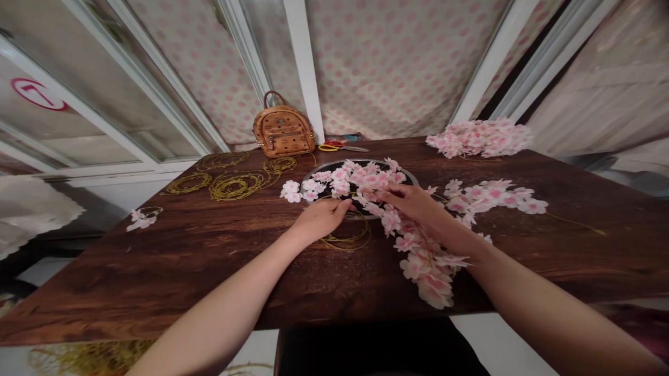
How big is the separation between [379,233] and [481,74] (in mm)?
803

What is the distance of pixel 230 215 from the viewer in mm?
393

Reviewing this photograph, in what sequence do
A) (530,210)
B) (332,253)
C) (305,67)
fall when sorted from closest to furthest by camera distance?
(332,253) < (530,210) < (305,67)

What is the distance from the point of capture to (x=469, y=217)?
326 mm

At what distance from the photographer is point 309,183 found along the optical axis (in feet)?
1.460

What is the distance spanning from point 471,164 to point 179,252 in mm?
783

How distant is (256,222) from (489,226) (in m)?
0.473

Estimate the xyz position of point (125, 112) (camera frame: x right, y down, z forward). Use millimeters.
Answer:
(-810, -386, 612)

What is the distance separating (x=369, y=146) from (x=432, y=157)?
22.8 centimetres

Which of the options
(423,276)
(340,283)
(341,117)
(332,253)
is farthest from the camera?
(341,117)

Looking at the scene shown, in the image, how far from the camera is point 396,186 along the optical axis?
0.302 m

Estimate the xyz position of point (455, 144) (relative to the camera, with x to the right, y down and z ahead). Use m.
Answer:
(0.368, -0.177, 0.518)

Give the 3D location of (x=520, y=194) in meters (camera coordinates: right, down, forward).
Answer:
(0.386, 0.018, 0.361)

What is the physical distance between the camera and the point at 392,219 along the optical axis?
0.865 feet

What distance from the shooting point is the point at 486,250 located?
21.9 cm

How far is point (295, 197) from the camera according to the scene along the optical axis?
15.99 inches

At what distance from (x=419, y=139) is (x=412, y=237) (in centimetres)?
62.7

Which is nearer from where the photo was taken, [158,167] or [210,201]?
[210,201]

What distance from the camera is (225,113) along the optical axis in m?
0.645

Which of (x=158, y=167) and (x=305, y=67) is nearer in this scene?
(x=305, y=67)

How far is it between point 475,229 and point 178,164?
3.797ft

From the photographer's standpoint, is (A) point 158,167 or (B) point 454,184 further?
(A) point 158,167

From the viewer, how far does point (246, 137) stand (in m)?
0.746
